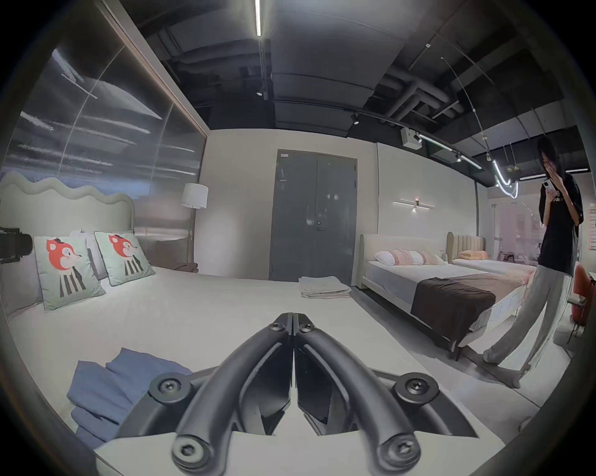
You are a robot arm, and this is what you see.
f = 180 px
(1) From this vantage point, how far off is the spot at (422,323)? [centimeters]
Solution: 134.7 cm or so.
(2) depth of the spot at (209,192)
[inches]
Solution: 108.5 in, roughly.
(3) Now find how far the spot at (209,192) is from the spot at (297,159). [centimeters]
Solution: Roughly 164.3 cm.
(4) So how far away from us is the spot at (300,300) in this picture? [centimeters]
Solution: The depth is 94.9 cm.
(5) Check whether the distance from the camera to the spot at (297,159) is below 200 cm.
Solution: nope
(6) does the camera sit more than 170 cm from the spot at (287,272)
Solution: yep
